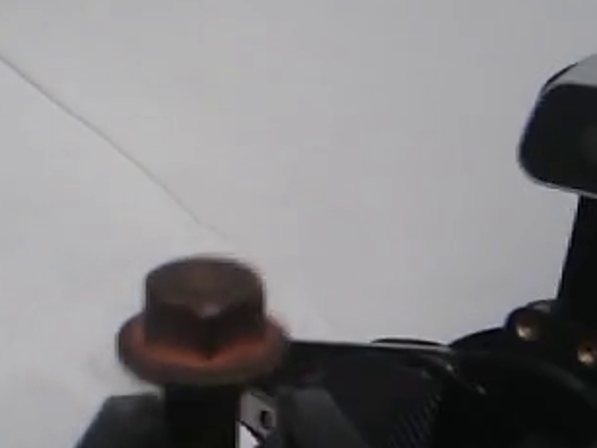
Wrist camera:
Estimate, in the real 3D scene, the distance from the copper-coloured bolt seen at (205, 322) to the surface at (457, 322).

631 mm

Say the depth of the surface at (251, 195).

757 mm

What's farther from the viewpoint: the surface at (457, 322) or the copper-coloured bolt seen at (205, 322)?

the surface at (457, 322)

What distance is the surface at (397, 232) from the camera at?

719 mm

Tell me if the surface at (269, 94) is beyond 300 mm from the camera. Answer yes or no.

yes

